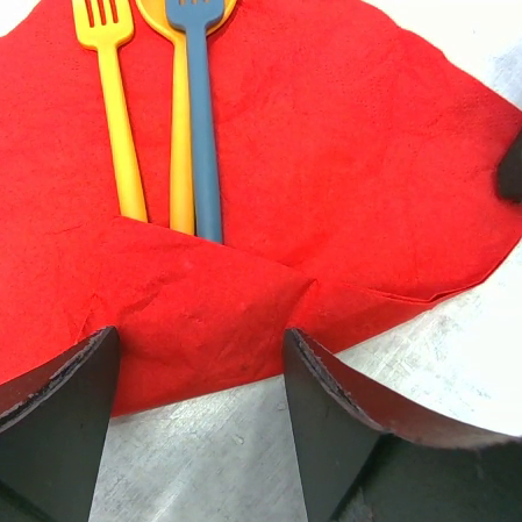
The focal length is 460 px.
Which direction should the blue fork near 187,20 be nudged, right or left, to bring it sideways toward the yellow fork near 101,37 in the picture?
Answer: left
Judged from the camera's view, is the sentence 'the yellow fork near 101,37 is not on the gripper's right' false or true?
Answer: true
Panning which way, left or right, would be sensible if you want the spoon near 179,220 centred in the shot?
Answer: left
